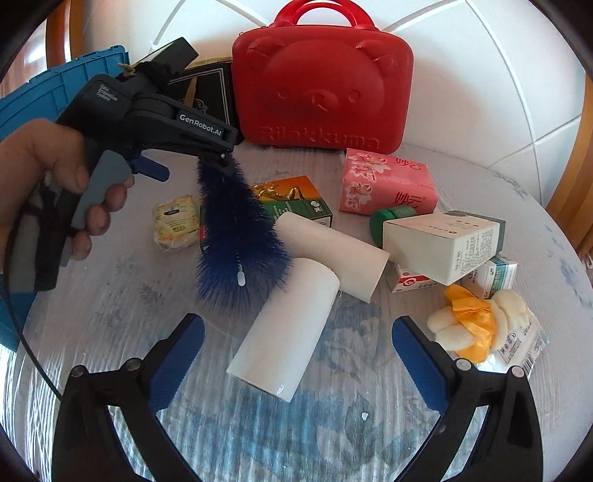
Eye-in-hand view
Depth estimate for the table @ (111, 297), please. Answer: around 19.3 cm
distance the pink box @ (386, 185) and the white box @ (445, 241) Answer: around 11.7 cm
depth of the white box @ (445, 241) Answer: around 13.5 cm
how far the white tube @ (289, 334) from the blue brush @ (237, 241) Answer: around 8.2 cm
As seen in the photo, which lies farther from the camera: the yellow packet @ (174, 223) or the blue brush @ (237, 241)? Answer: the yellow packet
